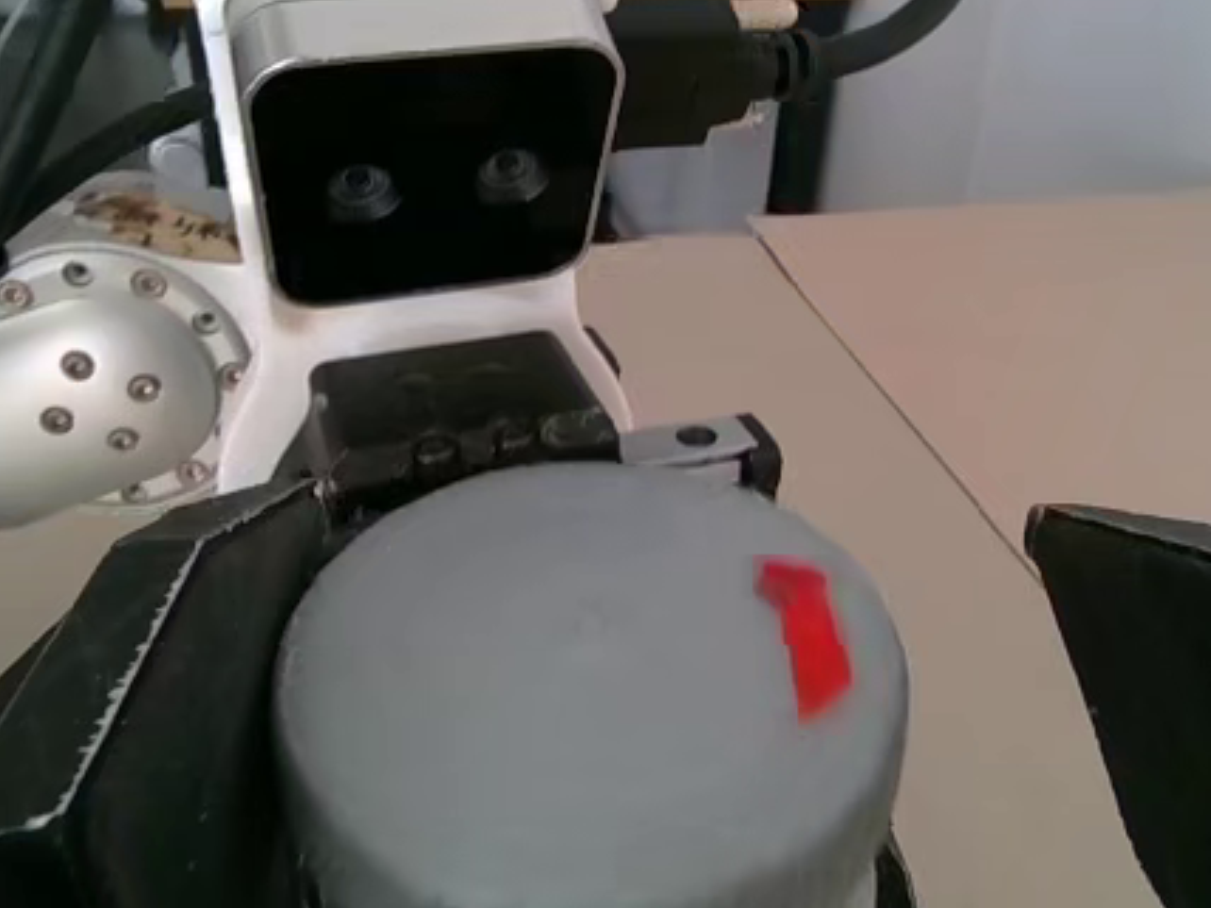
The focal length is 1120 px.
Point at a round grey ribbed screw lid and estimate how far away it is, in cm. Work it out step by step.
Location: (555, 765)
Edges: (279, 699), (900, 744)
Apparent size = sqrt((900 - 279)^2 + (744 - 699)^2) = 623 px
True size: about 4.4 cm
Distance = focal length * true size / apparent size = 1120 * 4.4 / 623 = 7.9 cm
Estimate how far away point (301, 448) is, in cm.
15.0
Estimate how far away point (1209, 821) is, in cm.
7.6
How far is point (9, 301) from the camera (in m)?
0.21
